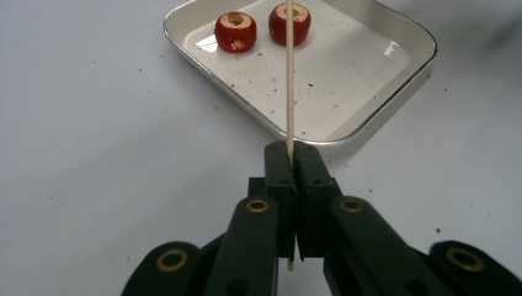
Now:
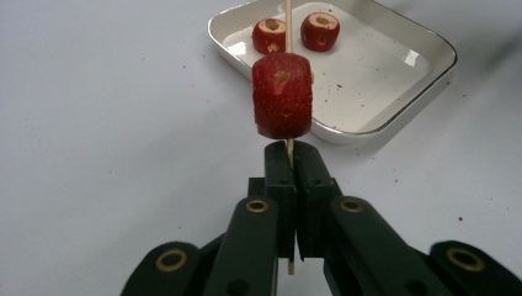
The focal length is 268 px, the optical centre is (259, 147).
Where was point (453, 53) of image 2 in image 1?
[433, 43]
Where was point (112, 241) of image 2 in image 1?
[48, 280]
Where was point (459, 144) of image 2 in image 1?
[439, 145]
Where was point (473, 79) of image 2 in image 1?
[455, 71]
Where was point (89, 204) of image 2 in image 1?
[23, 237]
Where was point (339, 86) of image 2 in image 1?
[310, 85]
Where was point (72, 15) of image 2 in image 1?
[12, 13]
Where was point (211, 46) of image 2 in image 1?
[169, 45]
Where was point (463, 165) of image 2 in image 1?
[442, 169]
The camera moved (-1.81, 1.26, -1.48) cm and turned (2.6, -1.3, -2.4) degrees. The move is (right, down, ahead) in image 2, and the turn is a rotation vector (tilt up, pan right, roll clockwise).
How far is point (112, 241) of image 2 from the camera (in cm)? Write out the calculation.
Match in image 1: (48, 280)
Lens distortion: small
Without the rotation = (48, 280) rotated by (-2.6, 1.3, 2.4) degrees = (47, 284)
Parallax in x = 47 - 112 = -65 px
Pixels from centre = 47 - 259 = -212 px
Depth = (focal length * move right - pixels from centre * move ahead) / parallax = (268 * (-1.81) - (-212) * (-1.48)) / (-65) = (-485.08 - 313.76) / (-65) = -798.84 / (-65) = 12.3 cm
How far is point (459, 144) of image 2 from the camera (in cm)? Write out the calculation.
Match in image 1: (439, 145)
Lens distortion: small
Without the rotation = (439, 145) rotated by (-2.6, 1.3, 2.4) degrees = (448, 165)
Parallax in y = 165 - 144 = 21 px
Pixels from centre = 165 - 147 = 18 px
Depth = (focal length * move down - pixels from centre * move ahead) / parallax = (268 * 1.26 - 18 * (-1.48)) / 21 = (337.68 - (-26.64)) / 21 = 364.32 / 21 = 17.3 cm
